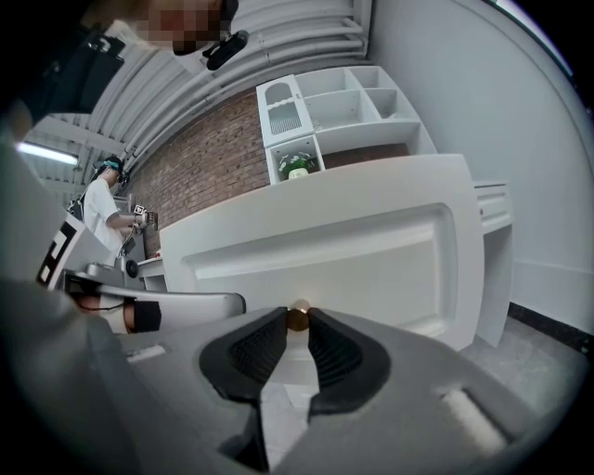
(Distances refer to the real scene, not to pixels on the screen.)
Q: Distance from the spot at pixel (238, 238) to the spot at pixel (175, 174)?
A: 77.3 inches
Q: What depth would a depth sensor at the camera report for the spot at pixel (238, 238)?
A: 4.9 inches
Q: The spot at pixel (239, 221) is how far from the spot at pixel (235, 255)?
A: 1.3 inches
